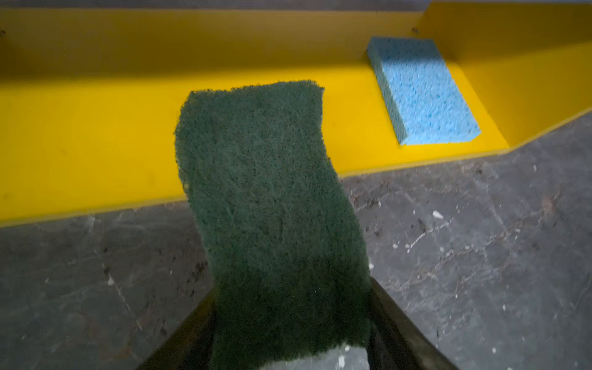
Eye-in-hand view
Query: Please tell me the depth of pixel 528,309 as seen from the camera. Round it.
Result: The depth is 16 cm.
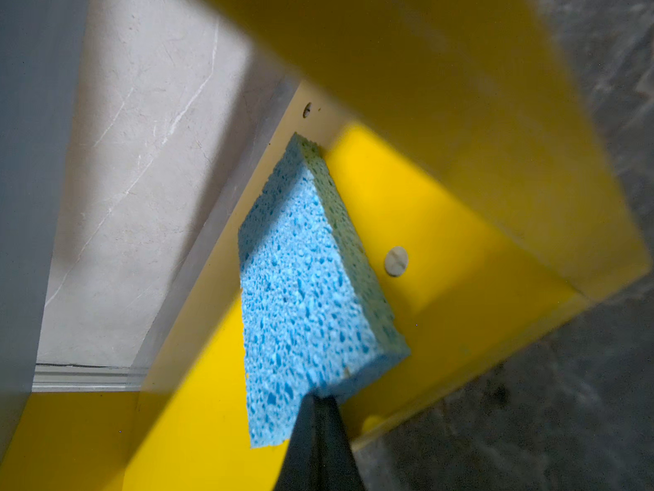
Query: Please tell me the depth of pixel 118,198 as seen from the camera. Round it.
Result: The depth is 37 cm.
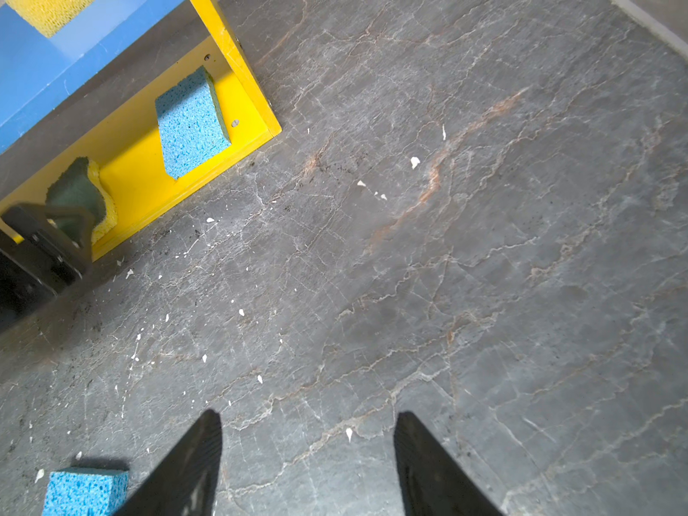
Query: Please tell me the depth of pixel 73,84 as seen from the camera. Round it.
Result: The depth is 18 cm.
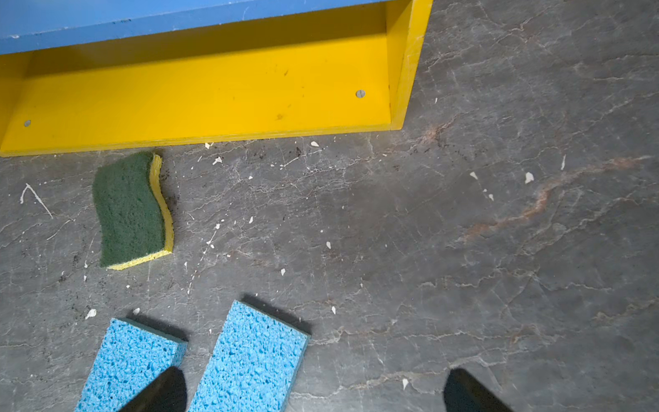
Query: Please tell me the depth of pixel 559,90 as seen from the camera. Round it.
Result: The depth is 29 cm.
